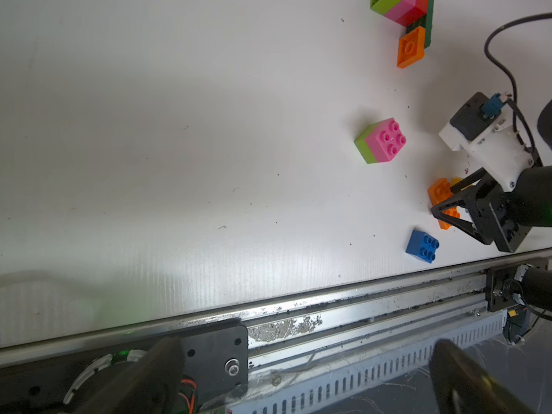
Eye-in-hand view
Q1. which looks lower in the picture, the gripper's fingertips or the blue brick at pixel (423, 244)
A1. The gripper's fingertips are lower in the picture.

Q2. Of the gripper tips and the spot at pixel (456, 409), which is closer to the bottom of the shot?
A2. The spot at pixel (456, 409) is nearer the bottom of the shot than the gripper tips.

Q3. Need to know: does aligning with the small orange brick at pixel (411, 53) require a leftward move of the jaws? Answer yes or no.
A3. no

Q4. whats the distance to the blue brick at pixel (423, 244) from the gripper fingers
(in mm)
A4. Around 282 mm, I'd say.

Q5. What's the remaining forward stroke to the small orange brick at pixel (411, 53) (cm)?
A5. It's 28.0 cm.

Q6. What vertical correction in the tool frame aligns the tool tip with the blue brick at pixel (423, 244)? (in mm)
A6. Go 101 mm down.

